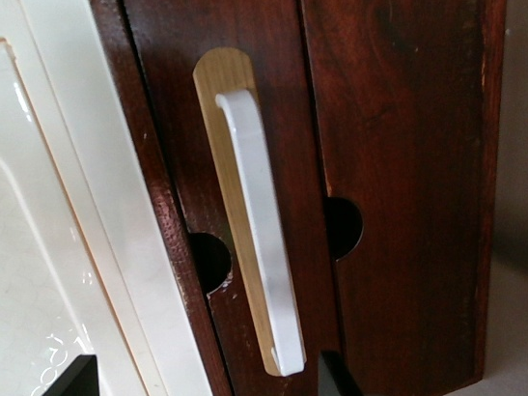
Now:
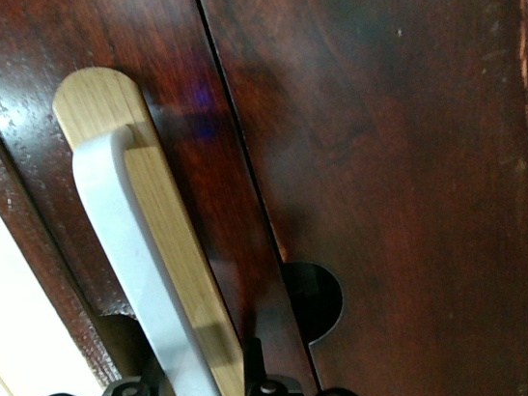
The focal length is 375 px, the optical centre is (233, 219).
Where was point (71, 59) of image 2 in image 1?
[210, 39]
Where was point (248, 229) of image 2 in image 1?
[308, 171]
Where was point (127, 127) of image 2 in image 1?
[247, 90]
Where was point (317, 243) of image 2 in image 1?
[350, 185]
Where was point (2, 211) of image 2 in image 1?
[138, 143]
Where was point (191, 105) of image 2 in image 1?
[283, 81]
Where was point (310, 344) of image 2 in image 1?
[336, 261]
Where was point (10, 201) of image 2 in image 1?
[145, 136]
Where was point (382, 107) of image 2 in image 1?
[401, 95]
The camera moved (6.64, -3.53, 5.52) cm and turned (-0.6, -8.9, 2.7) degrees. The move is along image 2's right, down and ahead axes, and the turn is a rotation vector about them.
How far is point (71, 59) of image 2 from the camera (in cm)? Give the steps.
In image 1: (210, 39)
Lens distortion: small
With the camera's turn undone = (210, 39) rotated by (0.6, 8.9, -2.7) degrees = (260, 34)
Shift in x = 260 - 71 = 189 px
Pixels from centre = 260 - 233 = 27 px
Depth = (focal length * move right - pixels from centre * move ahead) / shift = (375 * 6.64 - 27 * 5.52) / 189 = (2490 - 149.04) / 189 = 2340.96 / 189 = 12.4 cm
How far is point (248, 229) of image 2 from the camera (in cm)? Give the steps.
In image 1: (308, 171)
Lens distortion: small
With the camera's turn undone = (308, 171) rotated by (0.6, 8.9, -2.7) degrees = (369, 160)
Shift in x = 369 - 248 = 121 px
Pixels from centre = 369 - 233 = 136 px
Depth = (focal length * move right - pixels from centre * move ahead) / shift = (375 * 6.64 - 136 * 5.52) / 121 = (2490 - 750.72) / 121 = 1739.28 / 121 = 14.4 cm
